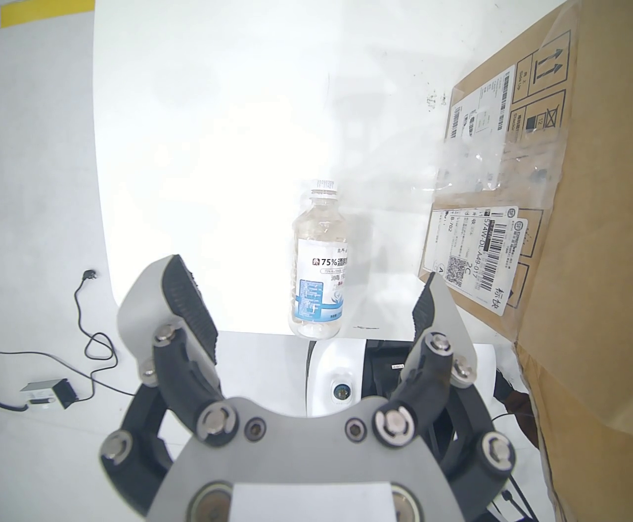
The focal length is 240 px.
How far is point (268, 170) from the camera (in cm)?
28.7
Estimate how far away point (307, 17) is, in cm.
24.5
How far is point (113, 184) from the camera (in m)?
0.29
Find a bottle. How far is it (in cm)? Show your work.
Position in the image: (319, 257)
Edges: (316, 340), (323, 180)
Size in the image = √((323 − 316)² + (340 − 180)²) = 160 px
Physical size ≈ 17.5 cm
Distance = focal length × physical size ÷ size in the image = 240 × 17.5 ÷ 160 = 26.2 cm
